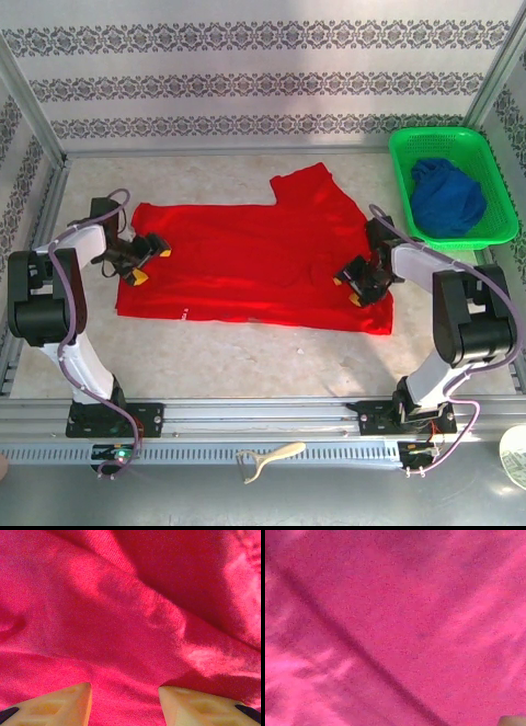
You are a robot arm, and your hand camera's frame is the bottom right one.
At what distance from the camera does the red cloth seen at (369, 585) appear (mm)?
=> Around 100 millimetres
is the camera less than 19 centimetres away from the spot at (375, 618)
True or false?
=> True
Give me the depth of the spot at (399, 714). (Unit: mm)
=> Around 140 millimetres
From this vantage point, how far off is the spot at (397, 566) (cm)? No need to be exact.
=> Around 10 centimetres
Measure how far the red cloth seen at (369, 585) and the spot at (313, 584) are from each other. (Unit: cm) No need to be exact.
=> Around 2 centimetres
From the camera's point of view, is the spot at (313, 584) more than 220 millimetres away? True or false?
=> False
